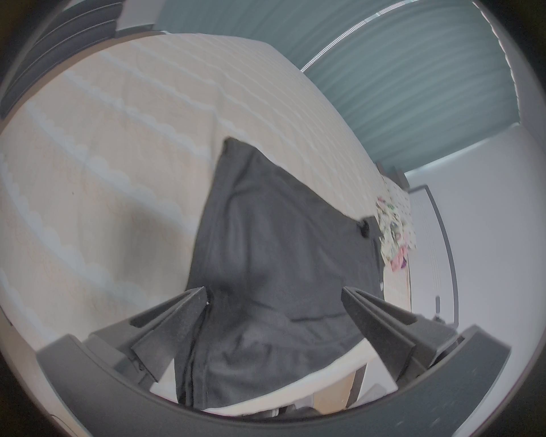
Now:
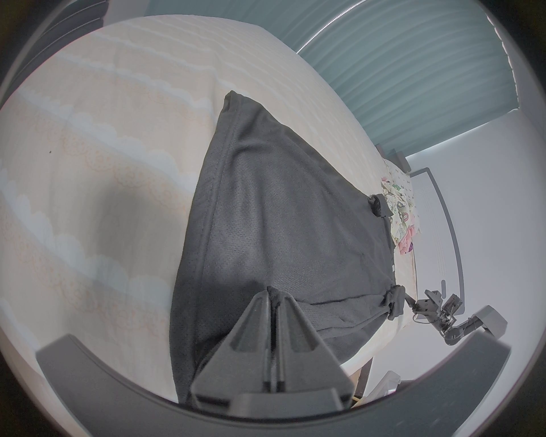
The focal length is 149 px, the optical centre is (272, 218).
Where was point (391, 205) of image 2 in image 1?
[384, 225]
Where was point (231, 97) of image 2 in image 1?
[228, 142]
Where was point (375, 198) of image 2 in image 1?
[364, 222]
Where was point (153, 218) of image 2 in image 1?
[166, 254]
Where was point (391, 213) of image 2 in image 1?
[381, 234]
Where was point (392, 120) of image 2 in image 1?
[391, 137]
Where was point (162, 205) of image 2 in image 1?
[172, 245]
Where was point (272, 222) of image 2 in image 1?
[257, 256]
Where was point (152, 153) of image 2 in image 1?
[162, 201]
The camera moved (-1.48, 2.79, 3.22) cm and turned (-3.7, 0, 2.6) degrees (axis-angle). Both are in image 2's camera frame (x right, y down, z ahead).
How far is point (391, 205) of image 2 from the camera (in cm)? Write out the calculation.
Match in image 1: (384, 225)
Lens distortion: too large to triangulate
Estimated depth ~ 54.1 cm
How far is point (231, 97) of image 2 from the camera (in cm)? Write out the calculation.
Match in image 1: (228, 142)
Lens distortion: too large to triangulate
Estimated depth ~ 13.7 cm
